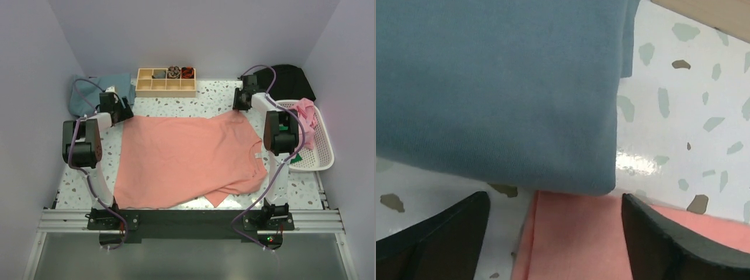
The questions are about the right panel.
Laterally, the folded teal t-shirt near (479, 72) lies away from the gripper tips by 2.6 centimetres to the left.
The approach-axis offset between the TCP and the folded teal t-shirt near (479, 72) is 1.4 centimetres.
